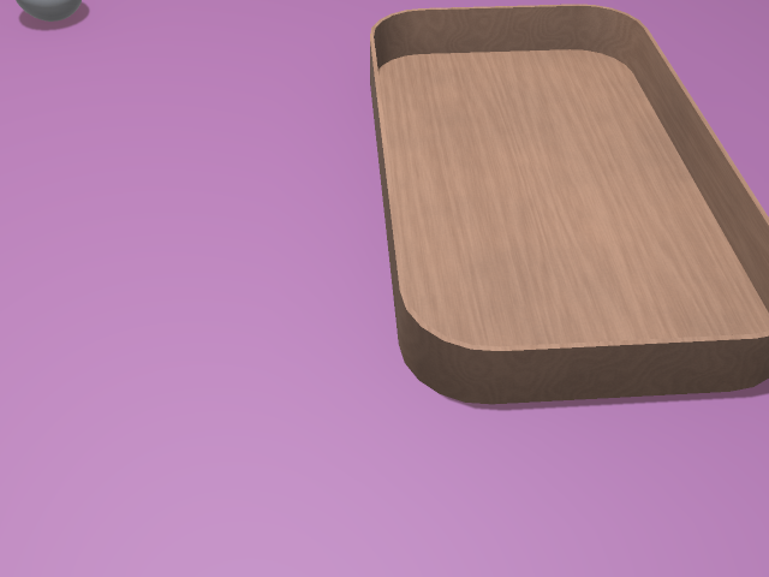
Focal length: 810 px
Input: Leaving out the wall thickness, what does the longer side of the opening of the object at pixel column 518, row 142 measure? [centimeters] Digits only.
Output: 19.1
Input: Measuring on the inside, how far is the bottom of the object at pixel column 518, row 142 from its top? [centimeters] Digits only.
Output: 2.0
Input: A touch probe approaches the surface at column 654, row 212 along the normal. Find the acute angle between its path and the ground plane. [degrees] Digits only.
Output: 90
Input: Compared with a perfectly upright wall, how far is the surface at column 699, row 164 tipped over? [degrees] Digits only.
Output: 0
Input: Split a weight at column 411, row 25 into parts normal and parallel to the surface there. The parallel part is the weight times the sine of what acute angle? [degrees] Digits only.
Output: 90
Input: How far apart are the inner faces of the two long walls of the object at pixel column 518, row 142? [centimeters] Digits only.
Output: 11.1
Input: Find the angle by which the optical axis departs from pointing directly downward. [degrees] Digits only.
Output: 46
